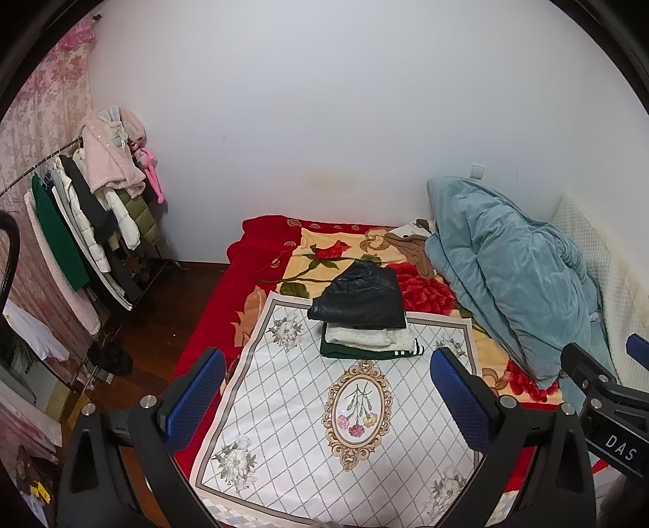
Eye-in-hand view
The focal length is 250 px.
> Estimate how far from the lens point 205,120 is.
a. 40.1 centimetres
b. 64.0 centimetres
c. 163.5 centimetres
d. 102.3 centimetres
d.
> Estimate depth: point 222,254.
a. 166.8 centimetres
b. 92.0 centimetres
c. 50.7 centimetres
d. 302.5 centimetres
a.
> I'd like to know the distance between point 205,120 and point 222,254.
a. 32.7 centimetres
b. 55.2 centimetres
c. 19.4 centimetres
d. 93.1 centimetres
d.
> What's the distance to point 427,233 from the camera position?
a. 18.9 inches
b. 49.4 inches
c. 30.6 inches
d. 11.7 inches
b.
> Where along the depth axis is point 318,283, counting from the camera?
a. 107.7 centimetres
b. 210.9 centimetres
a.
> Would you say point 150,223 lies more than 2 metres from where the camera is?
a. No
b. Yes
a.
